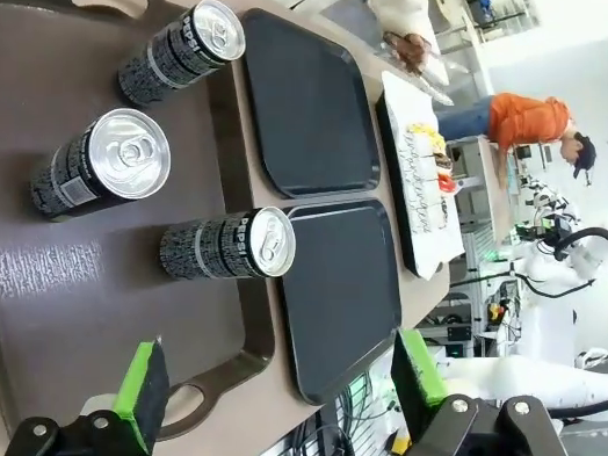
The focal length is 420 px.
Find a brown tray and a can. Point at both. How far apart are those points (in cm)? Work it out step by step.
Brown tray: pixel (74, 291), depth ≈ 30.4 cm
Can: pixel (246, 243), depth ≈ 28.7 cm
Difference across the image ≈ 13.9 cm
Depth difference = 30.4 - 28.7 = 1.7 cm
Straight-line distance = √(difference across the image² + depth difference²) = √(13.9² + 1.7²) = 14.0 cm
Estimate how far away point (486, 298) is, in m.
2.308
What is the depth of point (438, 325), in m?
2.501
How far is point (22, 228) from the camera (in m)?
0.280
